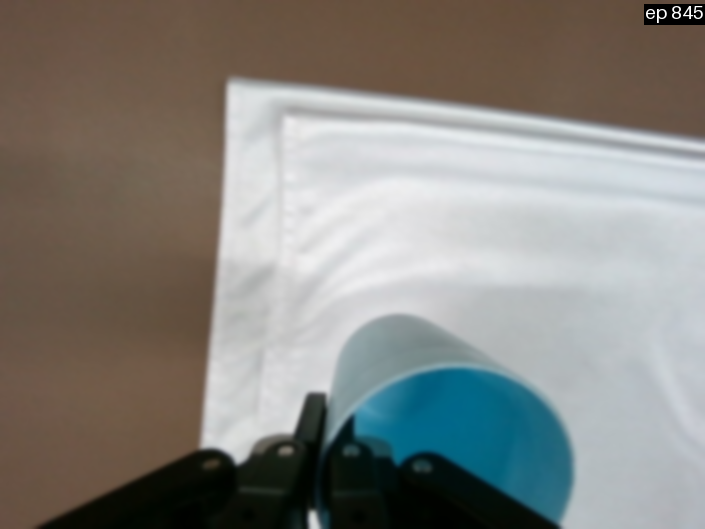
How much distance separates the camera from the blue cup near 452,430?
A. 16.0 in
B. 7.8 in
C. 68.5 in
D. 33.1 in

B.

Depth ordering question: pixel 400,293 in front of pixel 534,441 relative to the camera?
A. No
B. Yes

A.

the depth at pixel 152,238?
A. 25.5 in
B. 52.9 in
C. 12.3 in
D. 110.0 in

C.

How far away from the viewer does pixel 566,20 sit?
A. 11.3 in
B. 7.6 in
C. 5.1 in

A.

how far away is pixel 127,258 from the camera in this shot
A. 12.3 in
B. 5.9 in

A.

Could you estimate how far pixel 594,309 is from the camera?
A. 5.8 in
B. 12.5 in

B.

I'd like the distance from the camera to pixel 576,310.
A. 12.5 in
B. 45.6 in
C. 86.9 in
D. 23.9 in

A.

